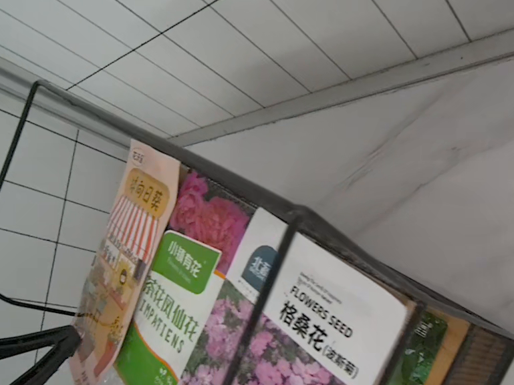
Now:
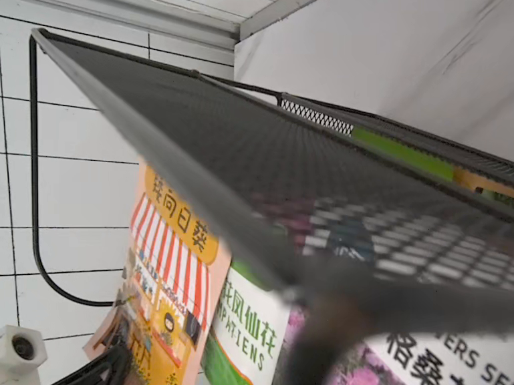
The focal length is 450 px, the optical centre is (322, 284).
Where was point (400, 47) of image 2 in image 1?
[312, 169]
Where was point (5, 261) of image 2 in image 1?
out of view
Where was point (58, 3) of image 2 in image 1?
out of view
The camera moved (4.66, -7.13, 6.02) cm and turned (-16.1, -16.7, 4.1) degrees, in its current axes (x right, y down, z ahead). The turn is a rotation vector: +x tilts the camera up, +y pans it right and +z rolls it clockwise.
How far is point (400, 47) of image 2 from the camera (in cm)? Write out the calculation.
Match in image 1: (312, 169)
Lens distortion: small, but non-square pixels can throw off triangulation
Estimated depth ~ 35.5 cm
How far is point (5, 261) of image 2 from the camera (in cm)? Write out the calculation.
Match in image 1: out of view, so can't triangulate
Estimated depth ~ 57.1 cm
